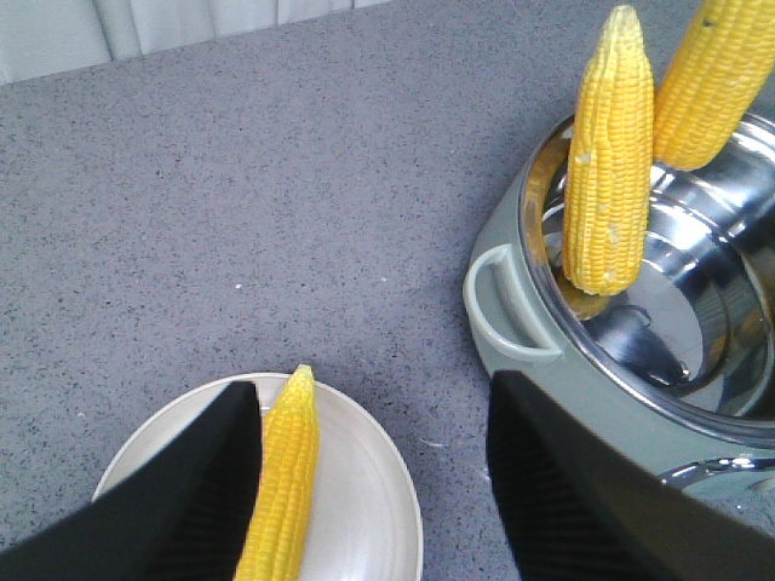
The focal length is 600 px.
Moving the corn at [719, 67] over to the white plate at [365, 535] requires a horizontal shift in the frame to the left.
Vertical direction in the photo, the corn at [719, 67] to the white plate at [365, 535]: down.
